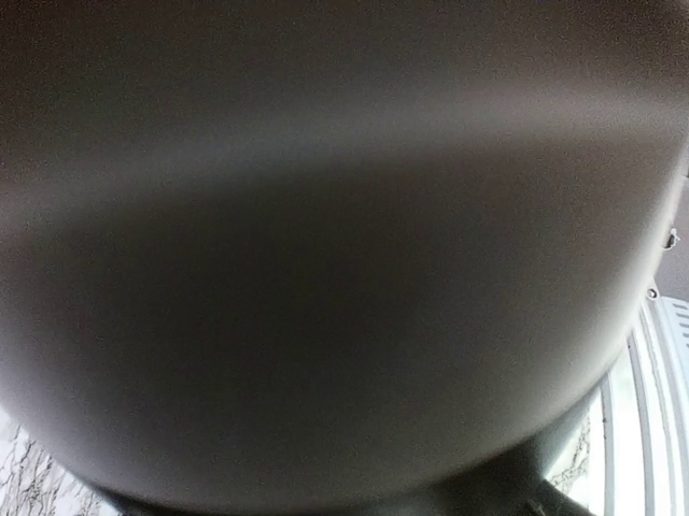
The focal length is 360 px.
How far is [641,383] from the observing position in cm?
17.9

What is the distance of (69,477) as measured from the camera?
146 millimetres

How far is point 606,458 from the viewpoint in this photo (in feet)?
0.489

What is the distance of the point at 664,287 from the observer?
23.7cm

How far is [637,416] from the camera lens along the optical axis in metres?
0.163

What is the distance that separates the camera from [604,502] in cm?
13.1

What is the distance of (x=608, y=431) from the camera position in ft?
0.527
